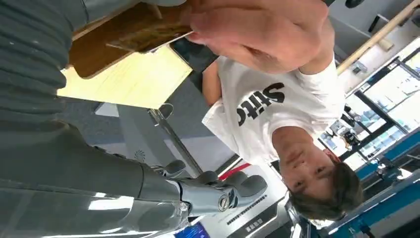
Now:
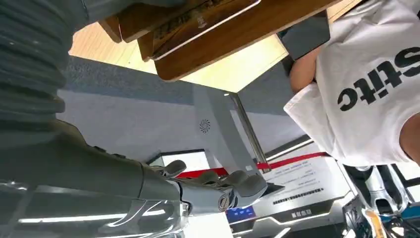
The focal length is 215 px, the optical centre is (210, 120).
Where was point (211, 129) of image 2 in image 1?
[146, 159]
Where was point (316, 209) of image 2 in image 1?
[266, 216]
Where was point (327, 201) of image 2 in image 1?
[272, 205]
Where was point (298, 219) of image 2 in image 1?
[253, 232]
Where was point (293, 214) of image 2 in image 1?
[247, 229]
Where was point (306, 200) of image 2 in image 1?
[255, 211]
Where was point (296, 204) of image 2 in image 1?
[248, 217]
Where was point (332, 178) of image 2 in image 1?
[271, 183]
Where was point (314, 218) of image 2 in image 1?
[266, 226]
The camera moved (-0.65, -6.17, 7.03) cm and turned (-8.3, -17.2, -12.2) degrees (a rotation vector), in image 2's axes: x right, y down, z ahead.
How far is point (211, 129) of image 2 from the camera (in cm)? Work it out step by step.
In image 1: (146, 159)
Lens distortion: small
Without the rotation = (146, 159) rotated by (8.3, 17.2, 12.2) degrees = (209, 120)
Shift in y = 120 - 129 = -9 px, too small to triangulate
Depth ≈ 135.9 cm
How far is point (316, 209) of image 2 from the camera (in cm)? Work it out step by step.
In image 1: (266, 216)
Lens distortion: small
Without the rotation = (266, 216) rotated by (8.3, 17.2, 12.2) degrees = (316, 206)
Shift in y = 206 - 209 = -3 px, too small to triangulate
Depth ≈ 650.8 cm
